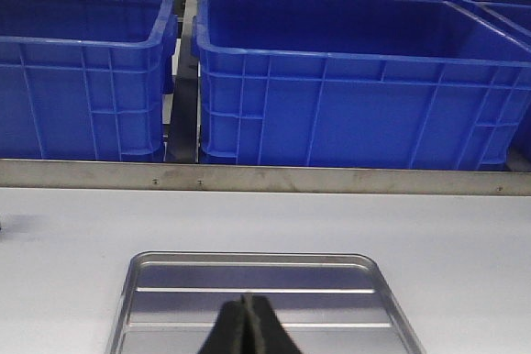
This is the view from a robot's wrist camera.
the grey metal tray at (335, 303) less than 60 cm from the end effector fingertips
Yes.
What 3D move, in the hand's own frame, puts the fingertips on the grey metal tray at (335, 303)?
8.1 cm right, 14.4 cm down and 24.5 cm forward.
